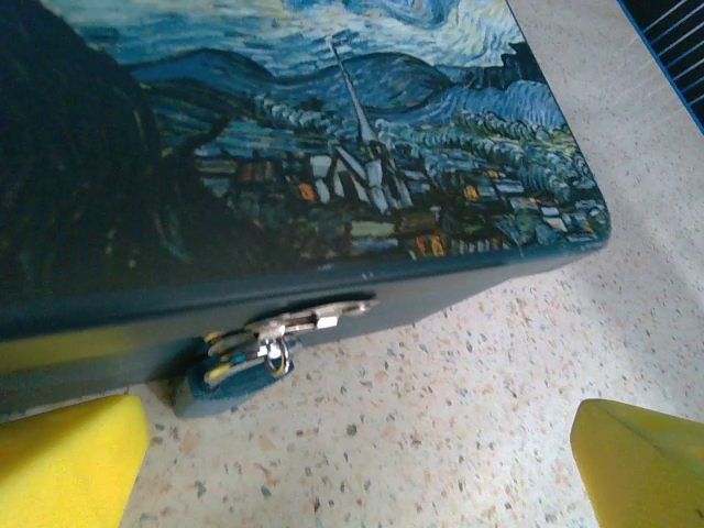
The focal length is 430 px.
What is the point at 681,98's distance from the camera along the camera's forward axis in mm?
518

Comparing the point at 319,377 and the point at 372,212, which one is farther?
the point at 319,377

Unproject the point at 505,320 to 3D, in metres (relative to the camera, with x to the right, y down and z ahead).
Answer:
(0.067, 0.025, 0.186)

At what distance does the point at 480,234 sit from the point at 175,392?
0.085 metres

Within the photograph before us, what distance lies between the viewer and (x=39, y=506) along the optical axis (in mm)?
65

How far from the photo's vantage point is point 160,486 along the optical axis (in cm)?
10.2

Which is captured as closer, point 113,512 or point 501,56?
point 113,512

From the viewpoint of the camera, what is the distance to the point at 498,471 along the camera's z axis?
15.3 centimetres

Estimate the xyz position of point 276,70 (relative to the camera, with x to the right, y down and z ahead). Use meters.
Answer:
(-0.012, -0.031, 0.068)

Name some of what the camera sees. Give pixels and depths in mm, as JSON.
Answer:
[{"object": "silver shackle", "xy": [219, 373], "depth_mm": 87}, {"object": "silver hasp", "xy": [320, 319], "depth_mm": 70}]

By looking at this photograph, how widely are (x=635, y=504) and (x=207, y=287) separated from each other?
80 mm

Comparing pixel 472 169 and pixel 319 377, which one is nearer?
pixel 472 169

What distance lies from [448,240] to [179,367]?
7.1 centimetres

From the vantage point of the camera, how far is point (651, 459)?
0.228 feet

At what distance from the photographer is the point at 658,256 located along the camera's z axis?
291 mm

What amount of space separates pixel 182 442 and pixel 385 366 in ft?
0.222

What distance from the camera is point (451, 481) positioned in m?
0.142

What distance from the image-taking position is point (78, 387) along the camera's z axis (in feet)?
0.296
